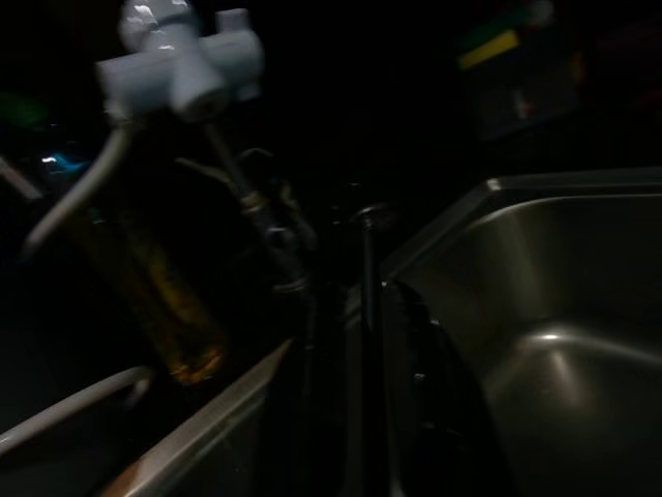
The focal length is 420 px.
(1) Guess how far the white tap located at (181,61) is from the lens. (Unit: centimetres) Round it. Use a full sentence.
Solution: From where the picture was taken, the white tap located at (181,61) is about 21 centimetres away.
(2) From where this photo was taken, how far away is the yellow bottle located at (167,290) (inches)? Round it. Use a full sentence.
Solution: The distance from the camera to the yellow bottle located at (167,290) is 14 inches.
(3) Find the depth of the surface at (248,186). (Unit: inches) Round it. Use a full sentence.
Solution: Measured from the camera, the surface at (248,186) is 16 inches away.
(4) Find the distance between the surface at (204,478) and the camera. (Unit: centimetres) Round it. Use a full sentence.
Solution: The surface at (204,478) sits 33 centimetres from the camera.
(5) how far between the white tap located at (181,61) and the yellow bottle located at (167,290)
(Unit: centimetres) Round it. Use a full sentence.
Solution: Measured point to point, the white tap located at (181,61) and the yellow bottle located at (167,290) are 20 centimetres apart.
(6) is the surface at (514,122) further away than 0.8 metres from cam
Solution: no
